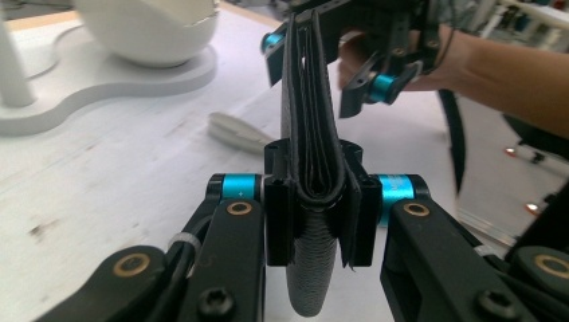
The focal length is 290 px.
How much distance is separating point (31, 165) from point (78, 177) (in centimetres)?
3.3

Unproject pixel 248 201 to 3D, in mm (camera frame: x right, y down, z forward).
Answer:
(-9, 11, 78)

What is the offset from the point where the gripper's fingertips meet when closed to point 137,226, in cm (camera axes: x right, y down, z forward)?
(-10.3, 3.4, 7.1)

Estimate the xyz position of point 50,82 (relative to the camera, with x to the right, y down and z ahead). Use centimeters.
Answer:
(-20.5, -6.9, 25.3)

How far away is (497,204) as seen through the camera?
4.199 ft

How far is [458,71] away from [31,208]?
13.53 inches

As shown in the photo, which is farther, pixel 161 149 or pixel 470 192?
pixel 470 192

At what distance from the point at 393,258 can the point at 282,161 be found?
44mm

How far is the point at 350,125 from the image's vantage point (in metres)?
0.340

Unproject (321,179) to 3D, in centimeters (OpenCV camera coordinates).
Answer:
(1.1, 0.5, 8.8)

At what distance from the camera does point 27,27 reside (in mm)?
340

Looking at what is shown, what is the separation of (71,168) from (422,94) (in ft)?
1.538

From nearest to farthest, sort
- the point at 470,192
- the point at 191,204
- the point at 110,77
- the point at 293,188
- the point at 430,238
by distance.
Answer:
the point at 430,238, the point at 293,188, the point at 191,204, the point at 110,77, the point at 470,192

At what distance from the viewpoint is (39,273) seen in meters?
0.152

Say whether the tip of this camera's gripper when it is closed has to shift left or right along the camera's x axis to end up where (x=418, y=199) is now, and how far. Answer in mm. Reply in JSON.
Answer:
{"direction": "right", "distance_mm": 29}

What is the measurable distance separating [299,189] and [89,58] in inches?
12.41

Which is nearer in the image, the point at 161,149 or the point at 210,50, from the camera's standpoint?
the point at 161,149

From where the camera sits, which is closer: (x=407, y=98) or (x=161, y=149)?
(x=161, y=149)

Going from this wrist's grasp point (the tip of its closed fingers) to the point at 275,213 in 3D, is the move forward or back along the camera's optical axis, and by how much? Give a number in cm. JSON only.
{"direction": "back", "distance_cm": 3.2}

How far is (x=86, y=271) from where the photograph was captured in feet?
0.518

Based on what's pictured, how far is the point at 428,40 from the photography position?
200 mm

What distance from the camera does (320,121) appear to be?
0.097 m

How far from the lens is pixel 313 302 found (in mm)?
113

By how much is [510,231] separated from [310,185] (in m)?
1.445

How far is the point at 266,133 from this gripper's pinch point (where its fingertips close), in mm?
182

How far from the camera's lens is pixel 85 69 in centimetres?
27.9

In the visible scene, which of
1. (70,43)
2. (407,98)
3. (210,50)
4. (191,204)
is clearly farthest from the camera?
(407,98)
